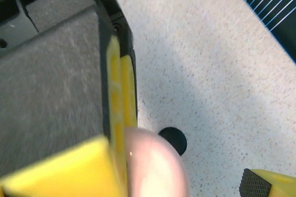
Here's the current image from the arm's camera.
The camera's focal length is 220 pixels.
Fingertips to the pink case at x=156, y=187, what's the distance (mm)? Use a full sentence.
From the fingertips, the distance to the pink case at x=156, y=187 comes to 15 mm.

